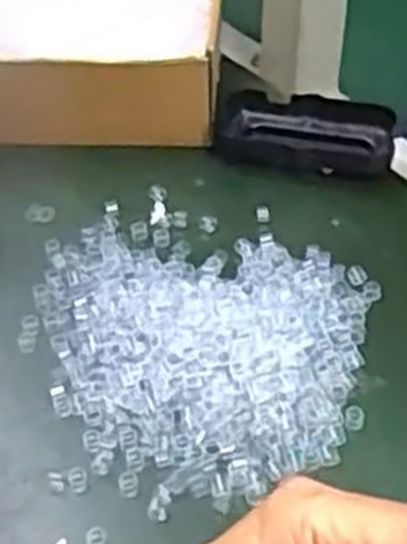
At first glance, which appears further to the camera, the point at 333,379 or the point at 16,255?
the point at 16,255

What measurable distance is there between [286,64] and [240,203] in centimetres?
12.5

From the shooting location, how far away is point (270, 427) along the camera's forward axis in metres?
0.469

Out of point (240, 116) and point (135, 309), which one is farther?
point (240, 116)

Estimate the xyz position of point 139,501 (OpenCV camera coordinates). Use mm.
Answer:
(-29, 102, 453)

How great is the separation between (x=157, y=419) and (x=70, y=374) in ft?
0.171

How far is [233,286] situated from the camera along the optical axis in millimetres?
520

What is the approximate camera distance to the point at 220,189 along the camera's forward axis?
23.41 inches

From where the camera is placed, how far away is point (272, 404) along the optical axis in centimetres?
47.4

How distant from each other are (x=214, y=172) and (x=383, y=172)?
0.337 feet

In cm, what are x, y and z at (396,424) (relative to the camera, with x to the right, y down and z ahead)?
(9.2, 7.1, 47.9)

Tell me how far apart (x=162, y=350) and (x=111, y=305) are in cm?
4.3

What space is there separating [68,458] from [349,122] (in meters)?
0.277

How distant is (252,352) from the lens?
0.488 metres

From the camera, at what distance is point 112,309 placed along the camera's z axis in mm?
520

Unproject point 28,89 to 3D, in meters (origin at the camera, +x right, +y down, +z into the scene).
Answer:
(-0.107, -0.111, 0.590)

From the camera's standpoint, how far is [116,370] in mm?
496

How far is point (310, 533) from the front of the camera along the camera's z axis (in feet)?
1.040

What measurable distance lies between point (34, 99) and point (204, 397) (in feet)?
0.744

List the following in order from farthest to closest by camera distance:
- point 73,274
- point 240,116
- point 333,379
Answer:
point 240,116 → point 73,274 → point 333,379

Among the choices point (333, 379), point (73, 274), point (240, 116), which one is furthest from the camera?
point (240, 116)

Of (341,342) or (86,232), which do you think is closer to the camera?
(341,342)

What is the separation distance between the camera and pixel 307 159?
600 mm
